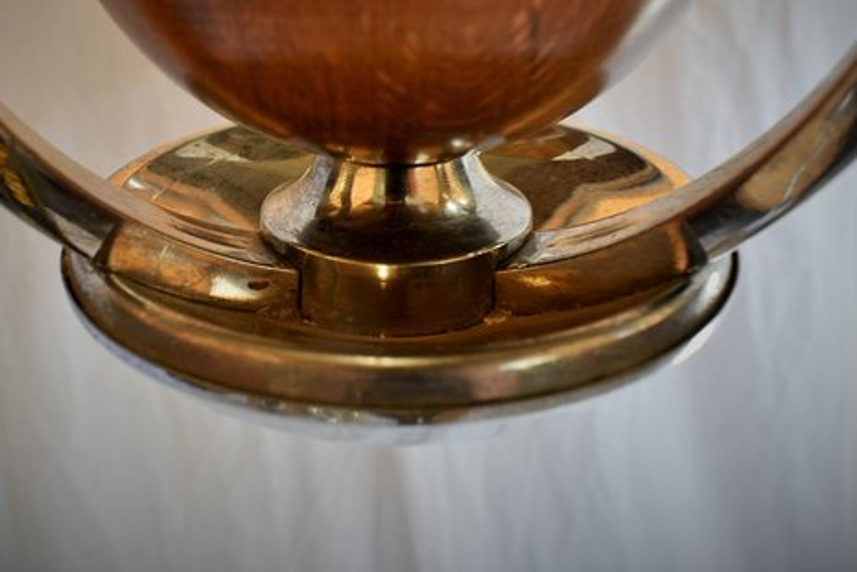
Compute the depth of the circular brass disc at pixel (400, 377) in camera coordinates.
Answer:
The distance from the camera to the circular brass disc at pixel (400, 377) is 290 mm.
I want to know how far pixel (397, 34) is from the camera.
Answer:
The camera is separated from pixel (397, 34) by 282 mm.
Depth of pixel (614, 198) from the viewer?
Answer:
In camera coordinates, pixel (614, 198) has a depth of 389 mm.
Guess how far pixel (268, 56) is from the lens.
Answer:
Pixel (268, 56) has a depth from the camera of 292 mm.
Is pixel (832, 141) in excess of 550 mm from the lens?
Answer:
no
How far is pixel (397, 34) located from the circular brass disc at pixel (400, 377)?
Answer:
The distance separating pixel (397, 34) and the circular brass disc at pixel (400, 377) is roughly 52 mm.
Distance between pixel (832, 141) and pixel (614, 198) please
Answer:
The straight-line distance between pixel (832, 141) and pixel (614, 198) is 77 mm.
